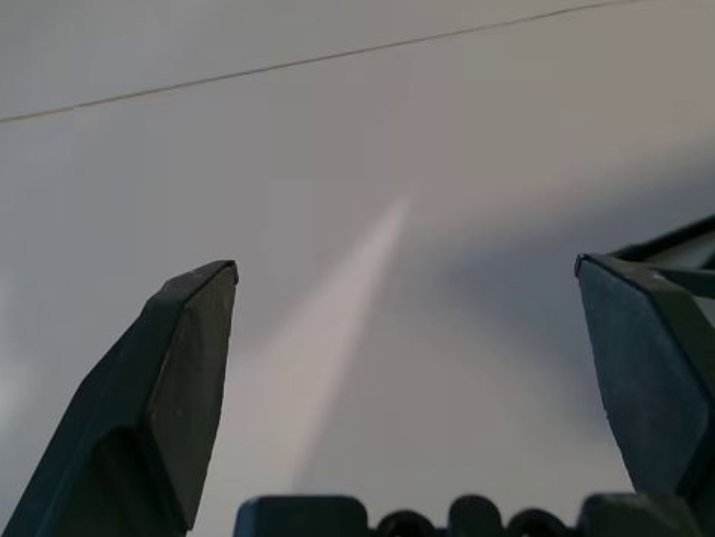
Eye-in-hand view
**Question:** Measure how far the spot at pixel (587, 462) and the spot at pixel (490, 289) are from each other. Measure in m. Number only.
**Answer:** 0.082

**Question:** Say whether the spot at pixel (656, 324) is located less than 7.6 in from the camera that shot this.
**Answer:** Yes.

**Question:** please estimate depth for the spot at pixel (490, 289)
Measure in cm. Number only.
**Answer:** 25.9

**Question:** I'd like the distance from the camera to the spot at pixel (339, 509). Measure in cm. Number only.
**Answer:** 6.3

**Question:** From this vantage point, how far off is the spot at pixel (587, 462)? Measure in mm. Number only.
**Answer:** 204

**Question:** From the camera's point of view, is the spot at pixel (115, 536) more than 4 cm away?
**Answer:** Yes.

